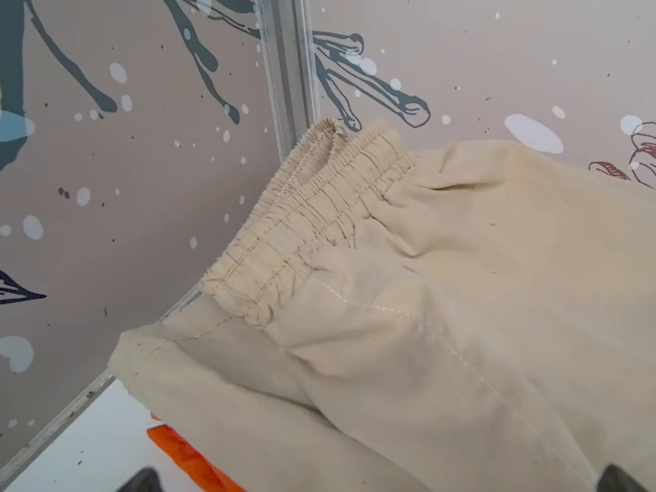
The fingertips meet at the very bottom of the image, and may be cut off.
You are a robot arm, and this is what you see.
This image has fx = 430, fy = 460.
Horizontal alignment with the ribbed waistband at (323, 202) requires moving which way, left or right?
Should be left.

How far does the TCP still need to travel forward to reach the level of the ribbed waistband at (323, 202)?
The ribbed waistband at (323, 202): 0.184 metres.

